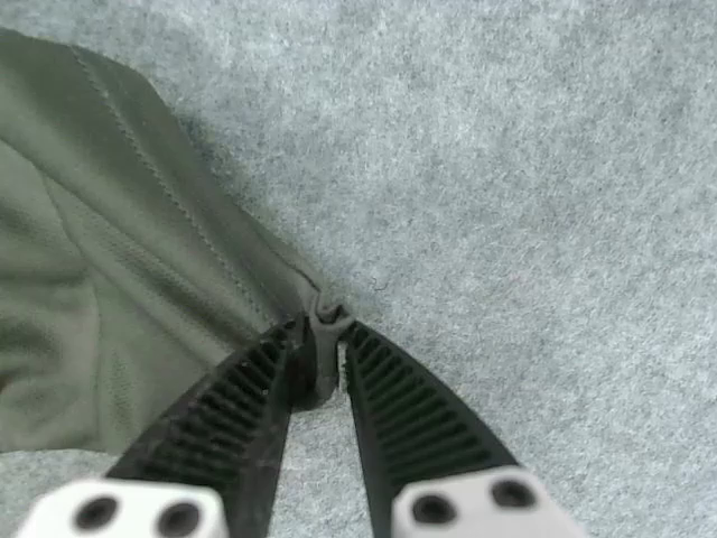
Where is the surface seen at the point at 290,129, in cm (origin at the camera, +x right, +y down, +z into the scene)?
(-2.0, -4.3, 16.4)

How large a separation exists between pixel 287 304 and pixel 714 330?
19.1 cm

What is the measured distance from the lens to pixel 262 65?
156 mm

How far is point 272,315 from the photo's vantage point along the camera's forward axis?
0.154 m

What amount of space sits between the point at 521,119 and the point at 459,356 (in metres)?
0.093

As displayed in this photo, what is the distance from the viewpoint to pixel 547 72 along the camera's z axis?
175 millimetres

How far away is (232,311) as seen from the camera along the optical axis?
0.501 feet

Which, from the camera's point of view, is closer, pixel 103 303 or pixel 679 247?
pixel 103 303

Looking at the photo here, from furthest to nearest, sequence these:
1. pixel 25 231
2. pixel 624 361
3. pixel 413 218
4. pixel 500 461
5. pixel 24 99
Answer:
1. pixel 624 361
2. pixel 413 218
3. pixel 25 231
4. pixel 24 99
5. pixel 500 461

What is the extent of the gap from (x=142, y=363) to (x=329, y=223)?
0.250 ft

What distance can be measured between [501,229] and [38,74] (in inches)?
5.97

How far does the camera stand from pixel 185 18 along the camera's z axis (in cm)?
14.8

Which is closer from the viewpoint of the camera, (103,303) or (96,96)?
(96,96)

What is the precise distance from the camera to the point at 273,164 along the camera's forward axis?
166 millimetres

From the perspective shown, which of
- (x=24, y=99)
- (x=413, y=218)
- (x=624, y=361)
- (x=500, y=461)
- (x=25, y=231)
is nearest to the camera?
(x=500, y=461)

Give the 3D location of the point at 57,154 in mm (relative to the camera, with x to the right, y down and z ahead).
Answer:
(-76, -28, 131)

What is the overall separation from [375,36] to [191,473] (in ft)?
0.442

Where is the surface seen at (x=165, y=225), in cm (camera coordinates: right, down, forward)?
(-5.2, -1.0, 14.1)

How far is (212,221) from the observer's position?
14.9cm

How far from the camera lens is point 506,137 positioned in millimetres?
179

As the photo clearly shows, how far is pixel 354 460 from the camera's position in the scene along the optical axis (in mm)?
210

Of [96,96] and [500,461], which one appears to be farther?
[96,96]

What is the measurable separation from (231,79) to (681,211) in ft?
0.580
